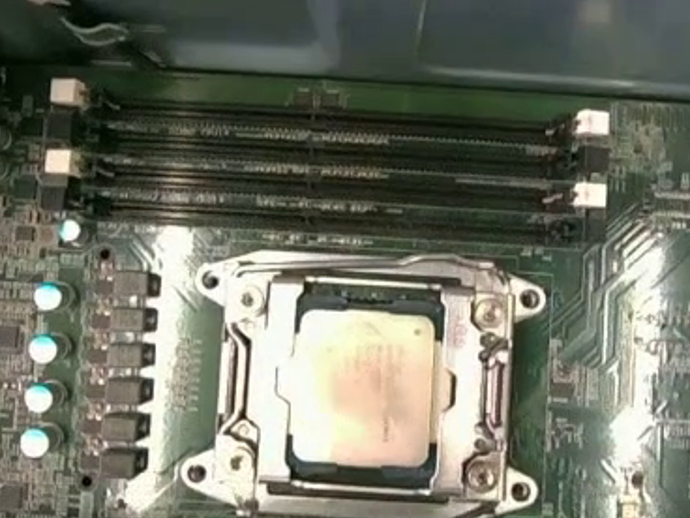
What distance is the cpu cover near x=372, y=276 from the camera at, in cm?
21.7
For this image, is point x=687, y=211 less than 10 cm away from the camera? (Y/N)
N
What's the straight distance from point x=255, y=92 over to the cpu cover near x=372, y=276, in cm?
6.6
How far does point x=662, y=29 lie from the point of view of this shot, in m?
0.180
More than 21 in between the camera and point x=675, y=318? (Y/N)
N
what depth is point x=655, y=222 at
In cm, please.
22.0
